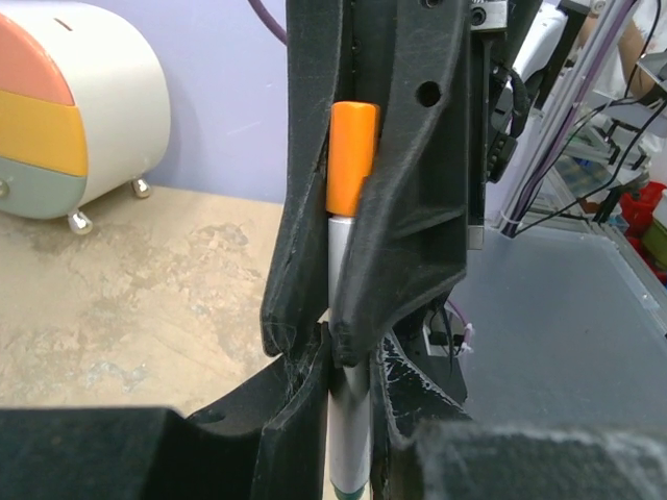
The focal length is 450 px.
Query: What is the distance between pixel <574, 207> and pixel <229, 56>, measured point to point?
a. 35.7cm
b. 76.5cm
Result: b.
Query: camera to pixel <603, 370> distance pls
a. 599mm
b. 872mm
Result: a.
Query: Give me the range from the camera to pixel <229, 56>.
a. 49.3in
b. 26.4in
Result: b.
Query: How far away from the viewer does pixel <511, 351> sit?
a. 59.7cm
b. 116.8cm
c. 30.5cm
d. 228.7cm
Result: a.
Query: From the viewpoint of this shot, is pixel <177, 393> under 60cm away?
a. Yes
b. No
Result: a.
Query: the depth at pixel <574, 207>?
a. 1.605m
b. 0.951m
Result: b.
